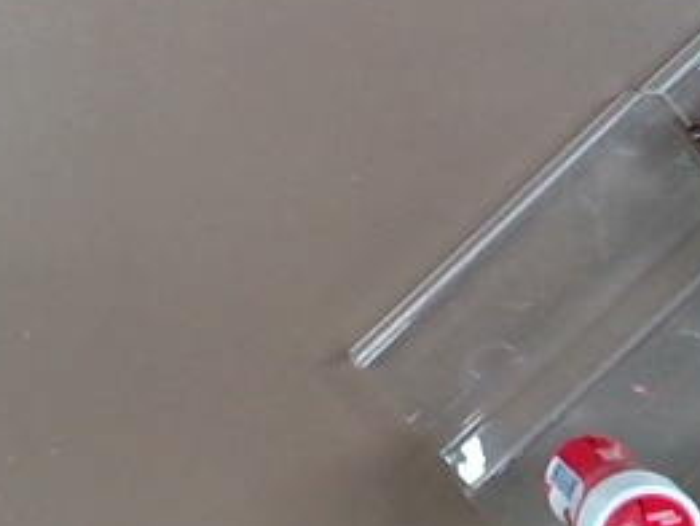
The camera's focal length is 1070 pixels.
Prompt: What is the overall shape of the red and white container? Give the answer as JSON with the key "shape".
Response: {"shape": "cylindrical"}

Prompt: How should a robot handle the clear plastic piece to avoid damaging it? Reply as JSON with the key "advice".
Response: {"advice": "Grip it gently by an edge and avoid scratching or bending it."}

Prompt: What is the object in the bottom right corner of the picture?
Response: It is a small plastic container, coloured red and white.

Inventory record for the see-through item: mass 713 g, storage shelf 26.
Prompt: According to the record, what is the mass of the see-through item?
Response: 713 g

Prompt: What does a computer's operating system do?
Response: It manages the computer's hardware and lets other programs run on it.

Prompt: What is the true 3D distance from the red-topped jar located at (628, 519) to the brown counter located at (81, 1)?
Response: As the crow flies, the red-topped jar located at (628, 519) to the brown counter located at (81, 1) is 0.392 metres.

